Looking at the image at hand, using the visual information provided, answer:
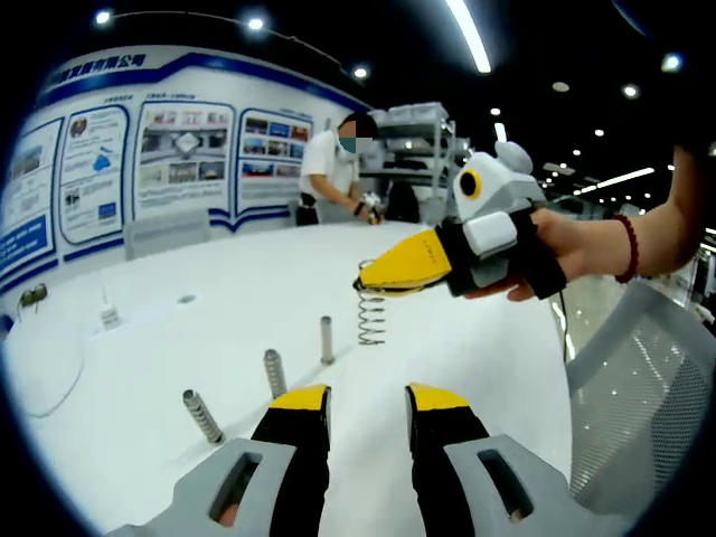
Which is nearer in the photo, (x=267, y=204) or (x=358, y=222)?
(x=358, y=222)

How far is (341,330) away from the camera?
1.070 ft

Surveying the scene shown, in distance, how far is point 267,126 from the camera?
196.7 centimetres

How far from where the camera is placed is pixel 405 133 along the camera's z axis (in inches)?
95.42

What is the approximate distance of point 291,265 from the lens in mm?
600

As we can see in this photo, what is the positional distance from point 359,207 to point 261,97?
5.751 ft

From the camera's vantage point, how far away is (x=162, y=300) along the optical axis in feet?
1.130

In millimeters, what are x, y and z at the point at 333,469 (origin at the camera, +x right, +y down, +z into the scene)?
(-22, 145, 131)

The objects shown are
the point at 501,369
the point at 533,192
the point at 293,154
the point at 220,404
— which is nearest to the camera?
the point at 533,192

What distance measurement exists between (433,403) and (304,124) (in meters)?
2.973

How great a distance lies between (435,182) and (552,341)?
203.1 centimetres

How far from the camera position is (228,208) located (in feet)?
6.347

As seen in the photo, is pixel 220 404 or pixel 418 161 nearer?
pixel 220 404

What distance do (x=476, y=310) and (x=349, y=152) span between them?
4.285ft

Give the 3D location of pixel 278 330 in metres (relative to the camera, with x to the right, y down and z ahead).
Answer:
(-0.120, 0.079, 0.311)

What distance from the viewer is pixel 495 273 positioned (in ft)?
0.444

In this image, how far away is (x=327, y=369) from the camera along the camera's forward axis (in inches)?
9.67

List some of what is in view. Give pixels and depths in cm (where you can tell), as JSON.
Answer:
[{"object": "bare pin", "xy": [369, 317]}, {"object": "table", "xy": [336, 252], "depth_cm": 77.3}]
